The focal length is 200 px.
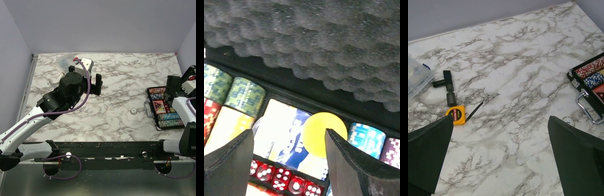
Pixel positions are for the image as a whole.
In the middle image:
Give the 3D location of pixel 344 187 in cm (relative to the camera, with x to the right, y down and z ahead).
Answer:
(1.9, 3.9, 8.8)

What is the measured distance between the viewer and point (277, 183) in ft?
0.716

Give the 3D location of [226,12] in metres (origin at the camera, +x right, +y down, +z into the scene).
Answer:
(-0.059, -0.066, 0.160)

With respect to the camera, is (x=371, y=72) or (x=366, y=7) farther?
(x=371, y=72)

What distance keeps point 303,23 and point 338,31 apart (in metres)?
0.023

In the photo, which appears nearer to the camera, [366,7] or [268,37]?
[366,7]

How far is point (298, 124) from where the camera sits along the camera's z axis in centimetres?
23.2

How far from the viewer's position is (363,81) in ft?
0.633

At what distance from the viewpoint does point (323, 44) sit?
14.7cm

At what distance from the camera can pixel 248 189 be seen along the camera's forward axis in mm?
216

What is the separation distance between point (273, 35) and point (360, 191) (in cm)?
13.7

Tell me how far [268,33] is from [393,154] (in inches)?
6.83

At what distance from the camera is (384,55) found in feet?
0.457

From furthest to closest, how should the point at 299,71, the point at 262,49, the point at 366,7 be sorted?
the point at 299,71 → the point at 262,49 → the point at 366,7

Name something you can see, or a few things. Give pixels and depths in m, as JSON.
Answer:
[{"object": "case", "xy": [286, 83], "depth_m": 0.228}]

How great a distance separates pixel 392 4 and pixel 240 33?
0.453ft

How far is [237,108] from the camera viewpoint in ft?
0.705

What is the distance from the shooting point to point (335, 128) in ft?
0.727
